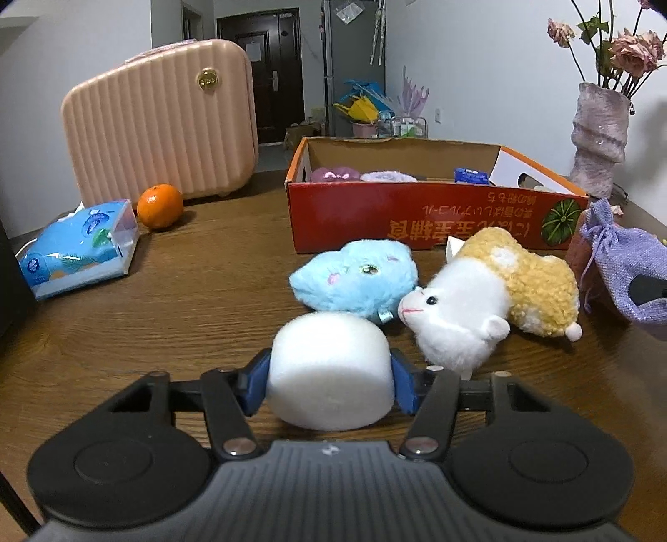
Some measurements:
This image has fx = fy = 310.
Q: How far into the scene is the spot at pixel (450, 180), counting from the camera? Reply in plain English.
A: I'd say 466 mm.
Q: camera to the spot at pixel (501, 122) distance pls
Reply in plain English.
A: Depth: 1052 mm.
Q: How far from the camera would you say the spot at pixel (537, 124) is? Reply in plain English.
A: Depth: 836 mm.
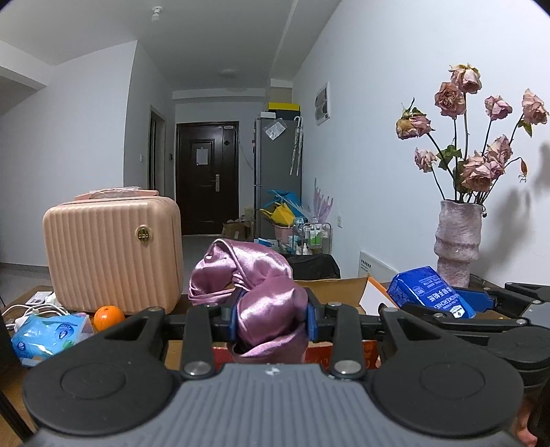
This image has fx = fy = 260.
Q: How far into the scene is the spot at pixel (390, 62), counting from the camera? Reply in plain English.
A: I'd say 1050 mm.
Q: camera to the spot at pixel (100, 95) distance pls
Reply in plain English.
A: Depth: 2068 mm.
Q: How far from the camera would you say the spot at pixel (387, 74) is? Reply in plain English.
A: Depth: 1104 mm.
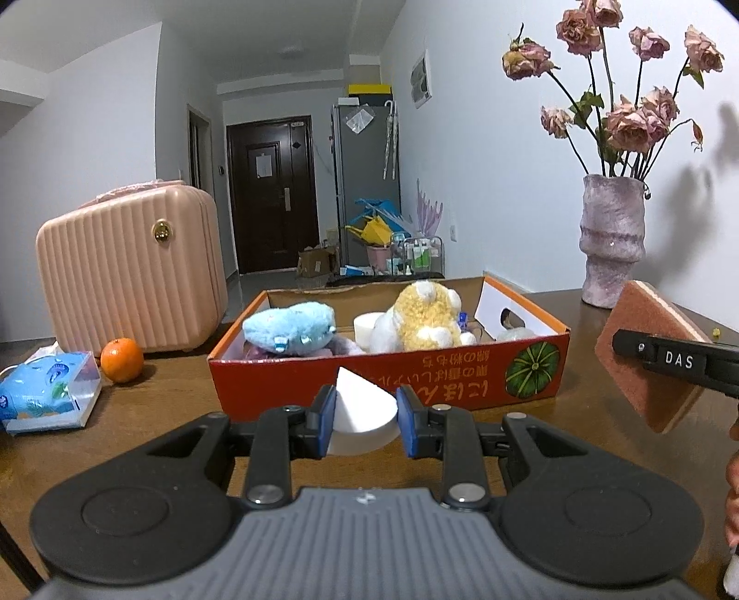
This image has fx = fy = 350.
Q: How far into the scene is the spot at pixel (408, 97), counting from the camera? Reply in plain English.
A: I'd say 2278 mm.
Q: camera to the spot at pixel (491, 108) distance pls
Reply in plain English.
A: Depth: 1218 mm.
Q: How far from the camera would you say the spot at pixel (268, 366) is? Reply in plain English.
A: Depth: 270 mm.
